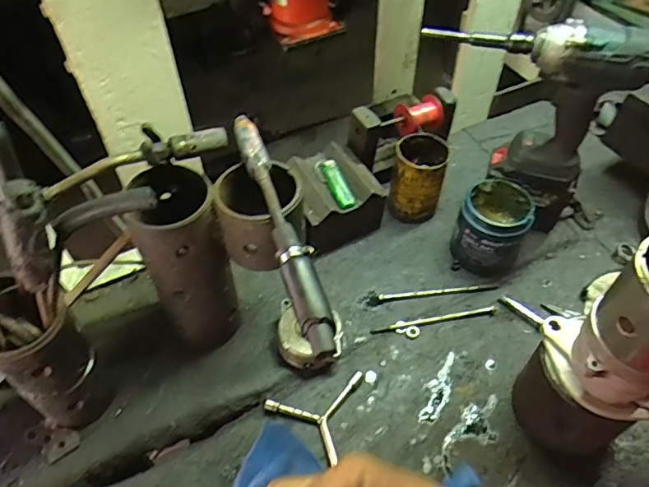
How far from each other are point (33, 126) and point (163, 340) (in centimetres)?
29.9

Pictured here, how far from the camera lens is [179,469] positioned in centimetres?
55.7

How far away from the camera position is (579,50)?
56.6 centimetres

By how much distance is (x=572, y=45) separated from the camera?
22.34 inches

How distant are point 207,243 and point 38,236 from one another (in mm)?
155

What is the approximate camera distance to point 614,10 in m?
1.406

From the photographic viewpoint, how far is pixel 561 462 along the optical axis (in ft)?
1.910

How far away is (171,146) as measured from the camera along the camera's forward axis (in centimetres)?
50.5

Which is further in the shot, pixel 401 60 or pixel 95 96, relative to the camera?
pixel 401 60

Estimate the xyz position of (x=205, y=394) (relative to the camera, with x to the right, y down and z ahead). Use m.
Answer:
(-0.144, 0.183, 0.604)

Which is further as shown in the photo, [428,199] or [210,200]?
[428,199]

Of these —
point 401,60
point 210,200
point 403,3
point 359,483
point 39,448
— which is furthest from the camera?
point 401,60

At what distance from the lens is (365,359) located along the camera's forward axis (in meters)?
0.637

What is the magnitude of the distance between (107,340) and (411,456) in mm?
418

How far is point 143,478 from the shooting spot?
0.549 metres

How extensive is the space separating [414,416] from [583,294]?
300 mm

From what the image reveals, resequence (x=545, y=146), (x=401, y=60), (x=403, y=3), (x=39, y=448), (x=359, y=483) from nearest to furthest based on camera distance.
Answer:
(x=359, y=483) < (x=39, y=448) < (x=545, y=146) < (x=403, y=3) < (x=401, y=60)

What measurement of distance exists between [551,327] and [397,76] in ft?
3.297

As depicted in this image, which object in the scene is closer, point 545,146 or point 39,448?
point 39,448

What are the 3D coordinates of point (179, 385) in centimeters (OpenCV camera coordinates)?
(-17.7, 17.3, 60.9)

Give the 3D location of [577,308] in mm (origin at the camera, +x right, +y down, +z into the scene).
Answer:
(344, 89, 679)

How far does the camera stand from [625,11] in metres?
1.371

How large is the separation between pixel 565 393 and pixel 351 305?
287 mm
